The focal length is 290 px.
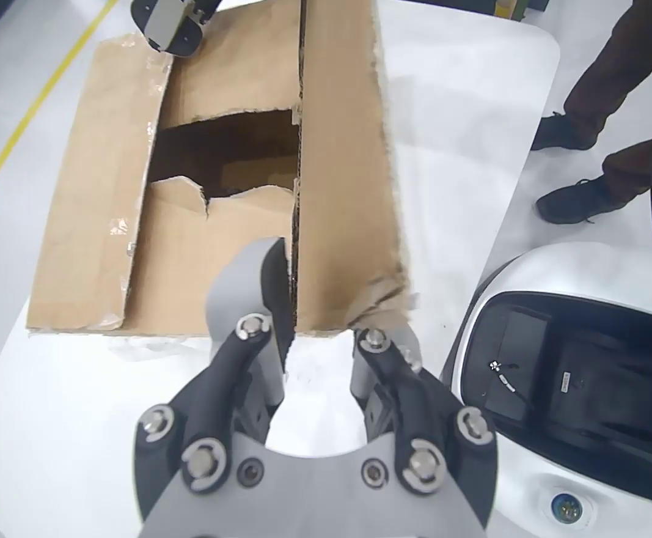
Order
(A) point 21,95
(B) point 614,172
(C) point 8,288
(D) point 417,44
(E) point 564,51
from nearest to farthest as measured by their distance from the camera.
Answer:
(D) point 417,44 < (B) point 614,172 < (E) point 564,51 < (C) point 8,288 < (A) point 21,95

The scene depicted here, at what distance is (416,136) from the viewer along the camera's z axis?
1.238 ft

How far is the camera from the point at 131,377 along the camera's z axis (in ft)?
1.22

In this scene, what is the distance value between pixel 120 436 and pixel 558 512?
68.4cm

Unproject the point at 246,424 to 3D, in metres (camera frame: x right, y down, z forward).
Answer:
(-0.021, 0.042, 0.077)

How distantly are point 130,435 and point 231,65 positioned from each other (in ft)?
1.45

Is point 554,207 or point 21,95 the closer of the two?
point 554,207

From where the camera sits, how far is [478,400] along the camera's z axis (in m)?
0.64

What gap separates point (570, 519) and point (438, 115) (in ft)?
2.18

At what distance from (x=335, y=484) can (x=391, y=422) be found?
0.02 m

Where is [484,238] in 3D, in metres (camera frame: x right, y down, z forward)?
(0.180, -0.034, 0.334)

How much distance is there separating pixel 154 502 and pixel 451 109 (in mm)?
457

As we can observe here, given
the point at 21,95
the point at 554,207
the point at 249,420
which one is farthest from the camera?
the point at 21,95

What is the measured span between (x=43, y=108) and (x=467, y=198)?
230.9 centimetres

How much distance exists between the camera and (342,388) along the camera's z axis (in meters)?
0.33

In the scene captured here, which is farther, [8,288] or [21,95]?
[21,95]

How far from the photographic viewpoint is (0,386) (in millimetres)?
405

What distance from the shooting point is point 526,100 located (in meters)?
0.36

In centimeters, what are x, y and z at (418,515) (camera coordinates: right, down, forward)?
(1.8, 4.7, 5.4)

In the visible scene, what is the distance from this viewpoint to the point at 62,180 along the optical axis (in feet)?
0.82

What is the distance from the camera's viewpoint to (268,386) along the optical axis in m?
0.09

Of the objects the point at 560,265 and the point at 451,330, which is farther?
the point at 560,265

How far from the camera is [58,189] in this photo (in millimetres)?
248
